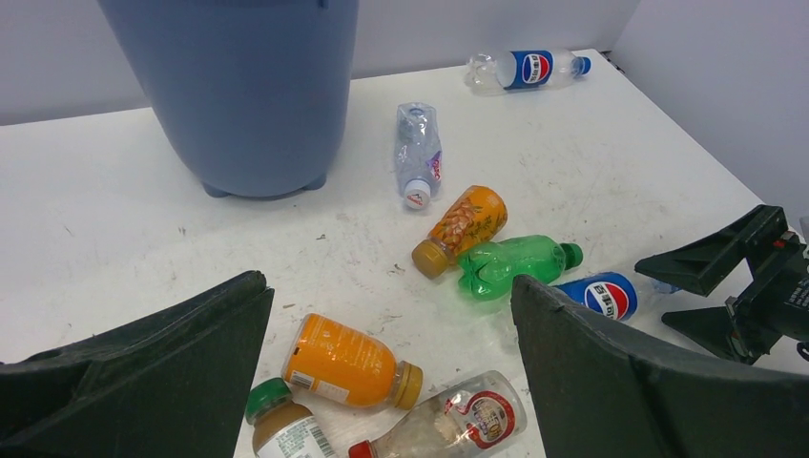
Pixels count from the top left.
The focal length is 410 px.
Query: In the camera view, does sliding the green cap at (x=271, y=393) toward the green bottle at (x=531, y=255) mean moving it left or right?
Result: right
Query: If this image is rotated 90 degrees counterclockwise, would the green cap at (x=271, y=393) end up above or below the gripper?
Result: below
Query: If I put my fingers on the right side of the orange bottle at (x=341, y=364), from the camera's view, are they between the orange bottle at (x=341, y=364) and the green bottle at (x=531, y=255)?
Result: yes
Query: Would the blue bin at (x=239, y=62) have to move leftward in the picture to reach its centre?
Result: no
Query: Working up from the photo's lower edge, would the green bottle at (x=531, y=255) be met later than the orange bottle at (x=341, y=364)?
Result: yes
